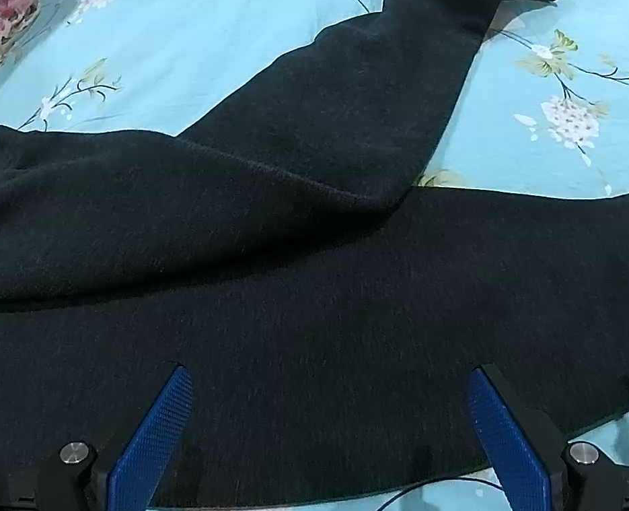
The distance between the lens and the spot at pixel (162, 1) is 337 millimeters.
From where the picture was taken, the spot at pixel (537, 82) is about 232 millimeters away.
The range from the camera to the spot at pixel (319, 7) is 303 millimeters.
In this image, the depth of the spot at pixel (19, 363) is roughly 185 millimeters.
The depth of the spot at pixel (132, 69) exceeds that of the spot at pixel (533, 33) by 50 millimeters.
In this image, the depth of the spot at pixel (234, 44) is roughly 303 millimeters.
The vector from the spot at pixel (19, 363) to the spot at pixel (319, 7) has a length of 338 millimeters.
